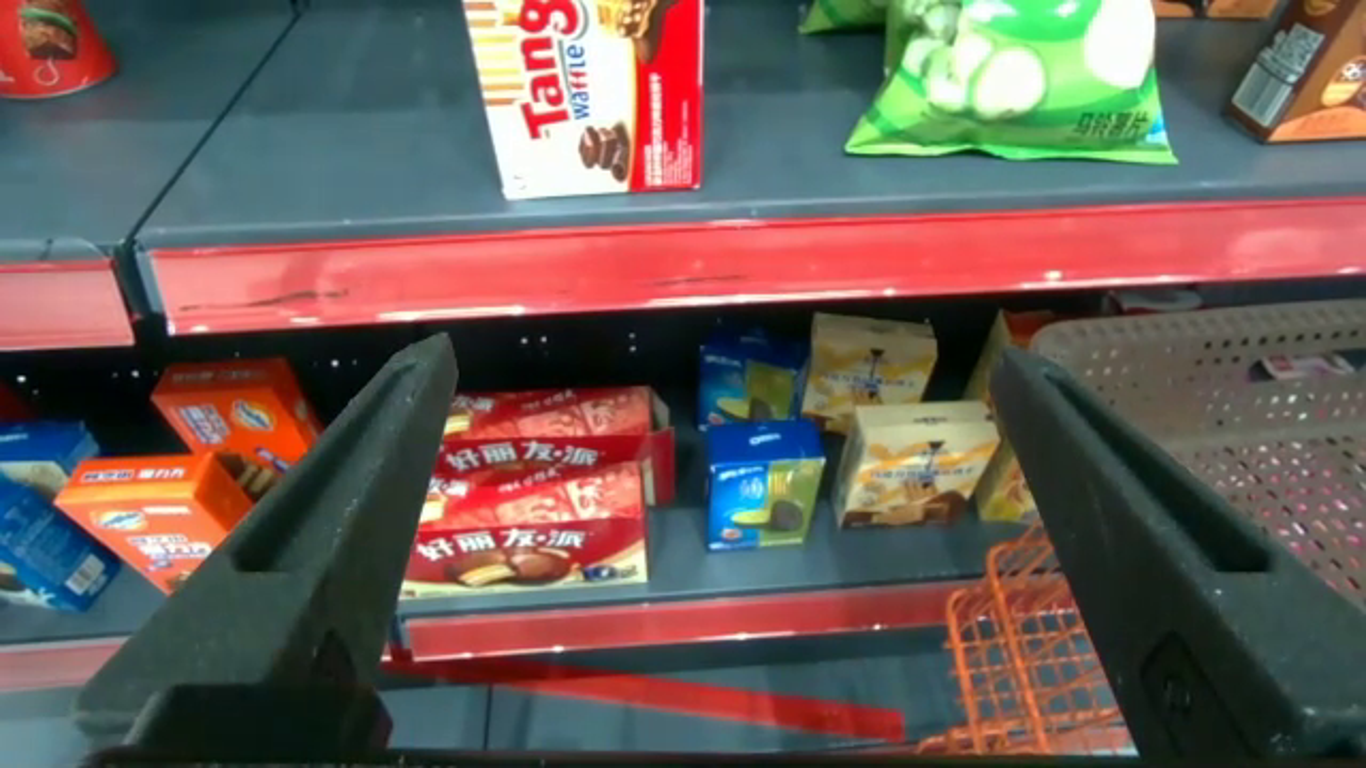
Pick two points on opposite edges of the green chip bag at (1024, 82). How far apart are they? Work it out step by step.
True size ≈ 12.9 cm
Edges: (886, 82), (1155, 82)
Apparent size = 1155 - 886 = 269 px
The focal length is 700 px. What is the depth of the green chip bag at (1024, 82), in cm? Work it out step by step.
Depth = focal length · true size / apparent size = 700 · 12.9 / 269 = 33.6 cm
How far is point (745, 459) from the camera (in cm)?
54.4
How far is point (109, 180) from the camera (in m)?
0.339
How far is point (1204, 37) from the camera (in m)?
0.455
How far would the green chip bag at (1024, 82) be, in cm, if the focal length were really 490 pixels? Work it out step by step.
Depth = focal length · true size / apparent size = 490 · 12.9 / 269 = 23.5 cm
